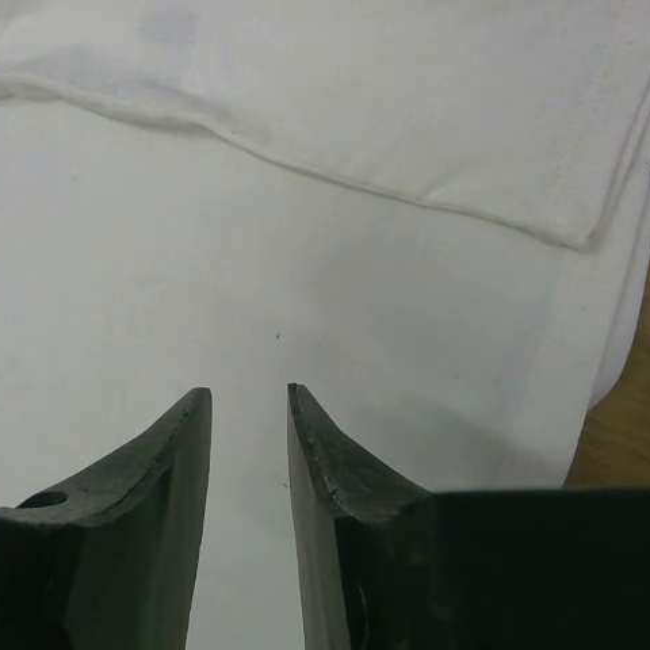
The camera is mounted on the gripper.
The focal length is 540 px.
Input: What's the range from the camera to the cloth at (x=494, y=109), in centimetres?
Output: 19.6
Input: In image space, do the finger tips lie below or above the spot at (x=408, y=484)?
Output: above
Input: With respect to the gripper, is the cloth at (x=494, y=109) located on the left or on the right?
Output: right
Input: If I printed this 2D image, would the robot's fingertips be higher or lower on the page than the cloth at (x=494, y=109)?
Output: lower
